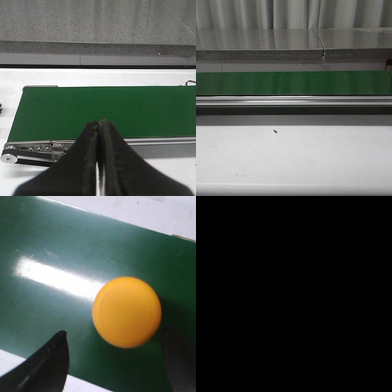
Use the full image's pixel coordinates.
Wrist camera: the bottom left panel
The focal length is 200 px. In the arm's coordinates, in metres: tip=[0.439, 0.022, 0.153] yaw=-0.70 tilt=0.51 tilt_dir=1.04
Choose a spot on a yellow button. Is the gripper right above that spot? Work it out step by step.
Yellow button: at (127, 311)
Going straight down, the gripper lands at: (116, 344)
Offset right in the picture ≈ 0.007 m
Offset up in the picture ≈ 0.019 m
Picture right, in the arm's axes = (cos(yaw), sin(yaw)) = (cos(-0.70), sin(-0.70)) = (0.765, -0.644)
Picture up, in the arm's axes = (-sin(yaw), cos(yaw)) = (0.644, 0.765)
Move = offset right × picture right + offset up × picture up = 0.007 × (0.765, -0.644) + 0.019 × (0.644, 0.765) = (0.018, 0.010) m
Target = tip + move = (0.439, 0.022) + (0.018, 0.010) = (0.457, 0.032) m
Distance to move = √(0.018² + 0.010²) = 0.021 m
Lined up (within 0.02 m)? 0.021 ≥ 0.02, so no
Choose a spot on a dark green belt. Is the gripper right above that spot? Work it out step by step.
Dark green belt: at (45, 245)
Going straight down, the gripper lands at: (116, 344)
Offset right in the picture ≈ -0.069 m
Offset up in the picture ≈ 0.085 m
Picture right, in the arm's axes = (cos(yaw), sin(yaw)) = (cos(-0.70), sin(-0.70)) = (0.765, -0.644)
Picture up, in the arm's axes = (-sin(yaw), cos(yaw)) = (0.644, 0.765)
Move = offset right × picture right + offset up × picture up = -0.069 × (0.765, -0.644) + 0.085 × (0.644, 0.765) = (0.002, 0.109) m
Target = tip + move = (0.439, 0.022) + (0.002, 0.109) = (0.441, 0.131) m
Distance to move = √(0.002² + 0.109²) = 0.109 m
Lined up (within 0.02 m)? 0.109 ≥ 0.02, so no
